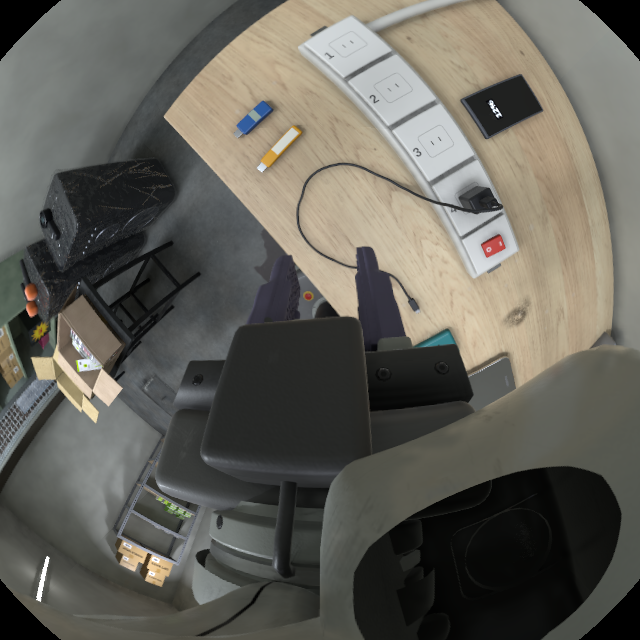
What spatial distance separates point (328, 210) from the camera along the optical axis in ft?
1.139

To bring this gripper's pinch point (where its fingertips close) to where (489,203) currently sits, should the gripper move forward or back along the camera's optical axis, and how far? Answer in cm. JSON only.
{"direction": "forward", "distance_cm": 5.8}

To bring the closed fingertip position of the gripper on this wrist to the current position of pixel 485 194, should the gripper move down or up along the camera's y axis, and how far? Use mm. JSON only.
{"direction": "up", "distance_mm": 120}

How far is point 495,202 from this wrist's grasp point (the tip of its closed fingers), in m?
0.220

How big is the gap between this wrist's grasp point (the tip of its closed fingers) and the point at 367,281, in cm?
4.5

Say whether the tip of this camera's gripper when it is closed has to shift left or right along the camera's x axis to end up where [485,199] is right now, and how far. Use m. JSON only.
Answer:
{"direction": "right", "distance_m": 0.191}

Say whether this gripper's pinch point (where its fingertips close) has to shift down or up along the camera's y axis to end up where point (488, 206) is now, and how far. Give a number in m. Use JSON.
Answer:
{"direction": "up", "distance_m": 0.096}

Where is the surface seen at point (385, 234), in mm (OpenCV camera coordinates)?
(100, -130, 354)

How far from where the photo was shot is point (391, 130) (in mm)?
247

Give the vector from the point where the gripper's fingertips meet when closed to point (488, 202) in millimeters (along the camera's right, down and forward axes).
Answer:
(186, -100, 58)

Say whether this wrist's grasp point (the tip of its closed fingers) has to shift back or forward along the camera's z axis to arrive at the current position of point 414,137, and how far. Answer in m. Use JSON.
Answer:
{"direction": "forward", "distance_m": 0.084}

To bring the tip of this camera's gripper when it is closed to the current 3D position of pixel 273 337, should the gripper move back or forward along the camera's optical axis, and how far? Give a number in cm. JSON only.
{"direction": "back", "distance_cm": 10.0}

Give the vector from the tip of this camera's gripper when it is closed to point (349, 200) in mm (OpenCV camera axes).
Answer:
(39, -143, 180)

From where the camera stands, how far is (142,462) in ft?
8.384

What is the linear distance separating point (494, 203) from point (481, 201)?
24 millimetres

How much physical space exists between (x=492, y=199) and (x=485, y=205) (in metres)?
0.012

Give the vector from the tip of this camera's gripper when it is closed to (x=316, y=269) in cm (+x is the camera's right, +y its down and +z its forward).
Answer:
(-1.0, -5.1, 24.7)

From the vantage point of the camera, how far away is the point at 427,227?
33.6 centimetres

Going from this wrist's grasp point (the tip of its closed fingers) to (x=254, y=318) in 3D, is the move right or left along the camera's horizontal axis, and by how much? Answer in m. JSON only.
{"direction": "left", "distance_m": 0.034}

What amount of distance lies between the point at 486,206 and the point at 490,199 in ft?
0.036
